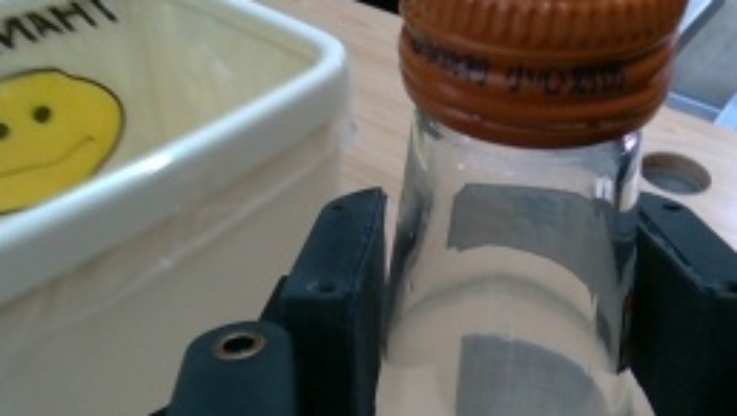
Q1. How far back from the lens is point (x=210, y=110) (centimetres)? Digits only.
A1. 30.6

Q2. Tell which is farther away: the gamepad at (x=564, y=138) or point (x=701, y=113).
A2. no gamepad in view

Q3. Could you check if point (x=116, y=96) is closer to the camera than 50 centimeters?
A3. yes

